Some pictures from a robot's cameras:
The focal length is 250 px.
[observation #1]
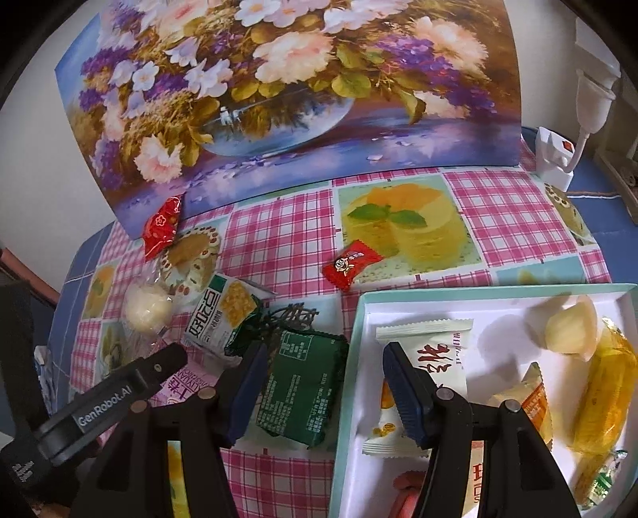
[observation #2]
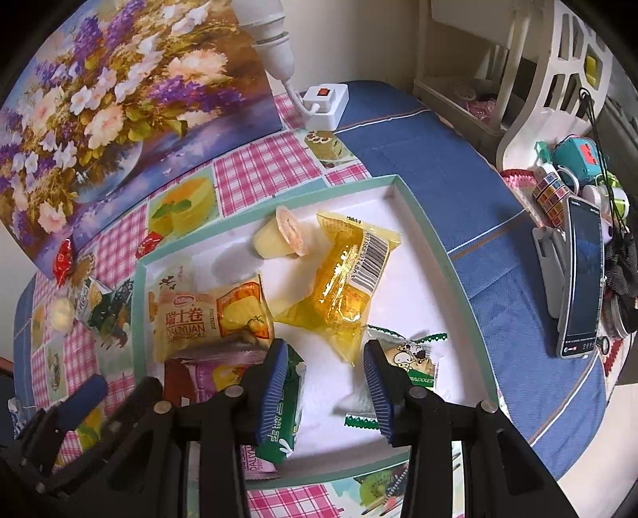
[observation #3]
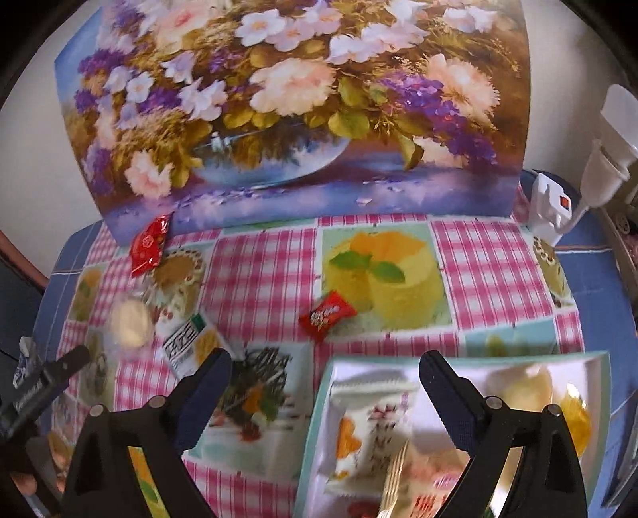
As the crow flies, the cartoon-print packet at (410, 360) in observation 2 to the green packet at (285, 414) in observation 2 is 3.7 inches.
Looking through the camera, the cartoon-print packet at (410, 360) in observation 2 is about 6.3 inches away.
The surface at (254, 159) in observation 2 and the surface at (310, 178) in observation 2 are 3.7 inches apart.
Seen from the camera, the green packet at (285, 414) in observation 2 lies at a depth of 5.3 inches.
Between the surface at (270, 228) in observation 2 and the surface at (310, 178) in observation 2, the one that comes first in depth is the surface at (270, 228) in observation 2.
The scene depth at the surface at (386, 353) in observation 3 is 7.3 inches.
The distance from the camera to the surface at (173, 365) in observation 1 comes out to 5.3 inches.
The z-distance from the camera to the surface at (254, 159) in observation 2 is 11.5 inches.
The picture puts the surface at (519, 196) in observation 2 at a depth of 9.5 inches.
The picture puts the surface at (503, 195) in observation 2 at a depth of 9.3 inches.
